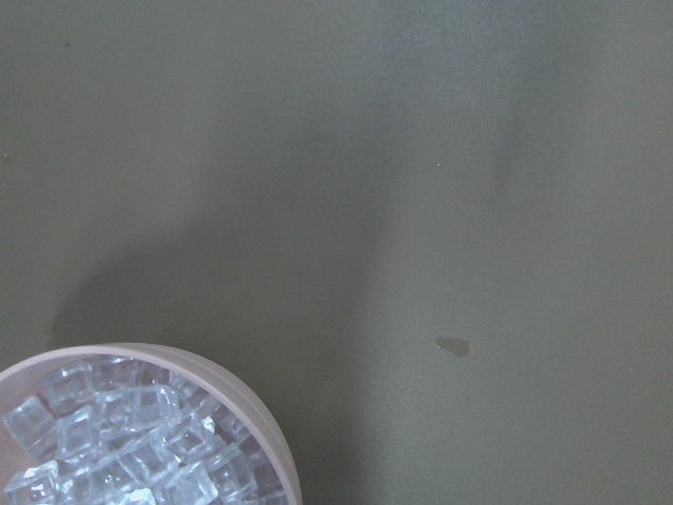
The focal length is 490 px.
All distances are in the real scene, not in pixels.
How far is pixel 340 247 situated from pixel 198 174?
107mm

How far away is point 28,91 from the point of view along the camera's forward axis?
334mm

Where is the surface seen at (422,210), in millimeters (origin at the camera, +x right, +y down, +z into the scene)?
(54, -26, 314)

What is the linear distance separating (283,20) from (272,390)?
24.5 cm

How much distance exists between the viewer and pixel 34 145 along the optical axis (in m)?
0.34

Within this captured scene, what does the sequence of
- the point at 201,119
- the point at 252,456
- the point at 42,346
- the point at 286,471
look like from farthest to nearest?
1. the point at 42,346
2. the point at 201,119
3. the point at 252,456
4. the point at 286,471

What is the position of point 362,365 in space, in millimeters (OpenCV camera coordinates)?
(16, 76, 324)

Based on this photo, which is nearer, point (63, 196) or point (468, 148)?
point (468, 148)

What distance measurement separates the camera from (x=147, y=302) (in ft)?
1.10

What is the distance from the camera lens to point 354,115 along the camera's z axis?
314 millimetres

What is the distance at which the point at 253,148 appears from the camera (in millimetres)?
322

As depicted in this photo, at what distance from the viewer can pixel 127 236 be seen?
1.094ft

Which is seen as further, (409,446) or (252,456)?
(409,446)

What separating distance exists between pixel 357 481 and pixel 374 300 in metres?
0.12

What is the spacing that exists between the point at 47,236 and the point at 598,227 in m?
0.37

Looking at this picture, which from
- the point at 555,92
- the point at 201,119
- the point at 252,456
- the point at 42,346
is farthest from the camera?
the point at 42,346

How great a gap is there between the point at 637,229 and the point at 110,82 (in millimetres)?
355

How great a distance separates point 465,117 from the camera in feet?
1.01

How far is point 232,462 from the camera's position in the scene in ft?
0.91

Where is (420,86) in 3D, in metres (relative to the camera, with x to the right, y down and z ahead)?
(0.052, -0.104, 0.309)

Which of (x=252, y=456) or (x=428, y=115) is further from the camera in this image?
(x=428, y=115)

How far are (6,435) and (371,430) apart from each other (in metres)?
0.22

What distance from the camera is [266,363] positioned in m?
0.33
